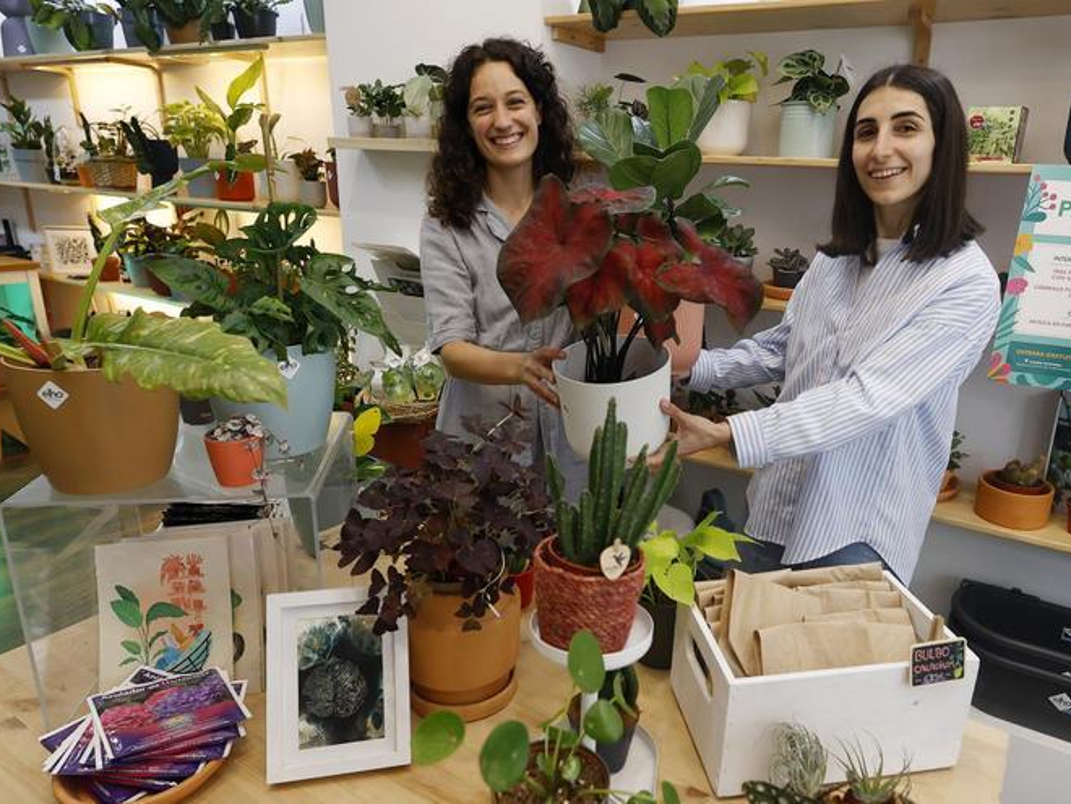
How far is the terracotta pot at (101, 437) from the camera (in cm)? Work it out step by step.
Edge pixels: (9, 400), (179, 400)
Actual size ~ 22.4 cm
Size in pixels = 179 - 9 = 170 px
Focal length ~ 750 px
Depth = focal length * actual size / size in pixels = 750 * 22.4 / 170 = 98.8 cm
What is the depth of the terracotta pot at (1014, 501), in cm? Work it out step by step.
Edge pixels: (974, 494), (1051, 513)
Actual size ~ 22.9 cm
Size in pixels = sqrt((1051 - 974)**2 + (513 - 494)**2) = 79 px
Depth = focal length * actual size / size in pixels = 750 * 22.9 / 79 = 217.4 cm
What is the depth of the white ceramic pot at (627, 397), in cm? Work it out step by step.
Edge pixels: (634, 339), (634, 458)
Actual size ~ 16.7 cm
Size in pixels = 458 - 339 = 119 px
Depth = focal length * actual size / size in pixels = 750 * 16.7 / 119 = 105.3 cm
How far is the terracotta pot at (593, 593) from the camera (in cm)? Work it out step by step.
Edge pixels: (553, 537), (553, 647)
Actual size ~ 12.7 cm
Size in pixels = 647 - 537 = 110 px
Depth = focal length * actual size / size in pixels = 750 * 12.7 / 110 = 86.6 cm
